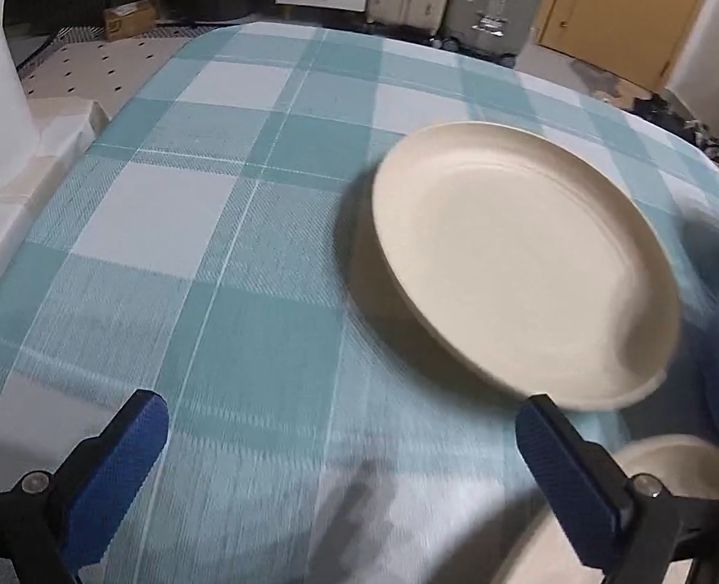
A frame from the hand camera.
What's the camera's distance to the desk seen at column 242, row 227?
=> 23.4 centimeters.
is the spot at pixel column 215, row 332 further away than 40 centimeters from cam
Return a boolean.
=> False
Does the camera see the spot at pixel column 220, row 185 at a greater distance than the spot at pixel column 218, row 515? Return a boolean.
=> True
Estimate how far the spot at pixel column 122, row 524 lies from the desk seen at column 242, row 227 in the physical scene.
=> 17.3 centimeters.
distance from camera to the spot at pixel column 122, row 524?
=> 13.5 centimeters.
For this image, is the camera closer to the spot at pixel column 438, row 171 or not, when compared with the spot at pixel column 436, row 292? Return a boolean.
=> False
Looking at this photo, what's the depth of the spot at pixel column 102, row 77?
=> 121.8 centimeters.
